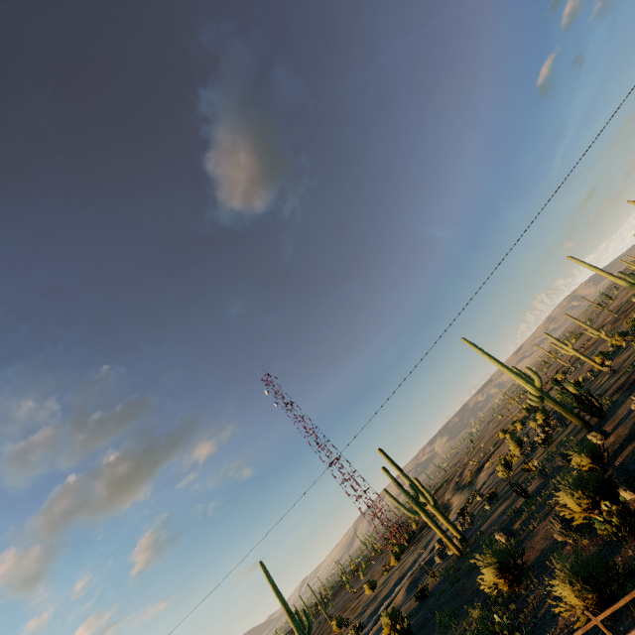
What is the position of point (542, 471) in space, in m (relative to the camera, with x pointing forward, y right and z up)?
(23.77, 16.82, -11.55)

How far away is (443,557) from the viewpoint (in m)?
28.1

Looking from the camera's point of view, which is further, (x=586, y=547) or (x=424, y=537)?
(x=424, y=537)

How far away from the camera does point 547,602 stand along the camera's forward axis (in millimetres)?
10984

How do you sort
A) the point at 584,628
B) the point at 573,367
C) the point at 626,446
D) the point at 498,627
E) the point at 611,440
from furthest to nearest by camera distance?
the point at 573,367 > the point at 611,440 > the point at 626,446 > the point at 498,627 > the point at 584,628

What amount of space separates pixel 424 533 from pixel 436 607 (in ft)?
168

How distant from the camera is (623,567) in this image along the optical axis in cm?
914

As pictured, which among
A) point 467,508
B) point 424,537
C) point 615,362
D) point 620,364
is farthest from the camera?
point 424,537

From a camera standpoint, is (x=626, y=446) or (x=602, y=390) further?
(x=602, y=390)

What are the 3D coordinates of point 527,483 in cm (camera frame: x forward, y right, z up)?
(2448, 1618, -1282)

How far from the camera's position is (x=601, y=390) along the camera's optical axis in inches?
1209

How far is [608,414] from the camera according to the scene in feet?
74.2

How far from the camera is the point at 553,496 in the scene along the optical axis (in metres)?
18.8

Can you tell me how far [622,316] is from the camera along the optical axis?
253ft

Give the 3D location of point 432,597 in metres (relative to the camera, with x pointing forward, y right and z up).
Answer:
(22.31, 8.05, -19.70)

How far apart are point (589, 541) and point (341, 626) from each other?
2157 inches

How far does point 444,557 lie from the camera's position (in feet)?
95.5

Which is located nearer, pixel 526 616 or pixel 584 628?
pixel 584 628

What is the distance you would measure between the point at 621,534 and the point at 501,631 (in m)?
4.97

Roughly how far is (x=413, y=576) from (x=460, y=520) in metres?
7.76

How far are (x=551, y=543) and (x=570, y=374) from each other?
67.7 metres

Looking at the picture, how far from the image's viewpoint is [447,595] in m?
20.1

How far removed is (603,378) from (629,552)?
33.8 metres
